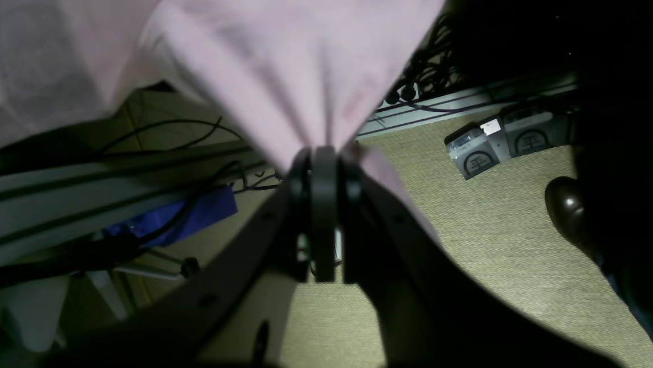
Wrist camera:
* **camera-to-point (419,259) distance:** 6.6 cm
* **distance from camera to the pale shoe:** No pale shoe in this image
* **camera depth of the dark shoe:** 71.7 cm
